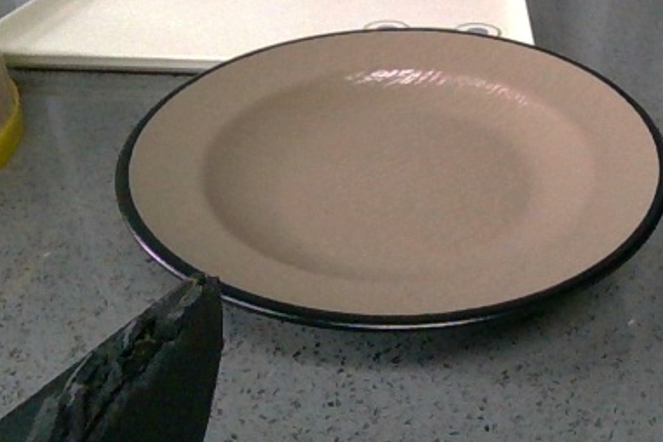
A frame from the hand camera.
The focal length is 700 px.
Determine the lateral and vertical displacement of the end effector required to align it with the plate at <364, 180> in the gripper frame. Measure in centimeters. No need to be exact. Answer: left: 4 centimeters, down: 11 centimeters
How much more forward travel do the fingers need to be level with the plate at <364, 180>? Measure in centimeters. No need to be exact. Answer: approx. 20 centimeters
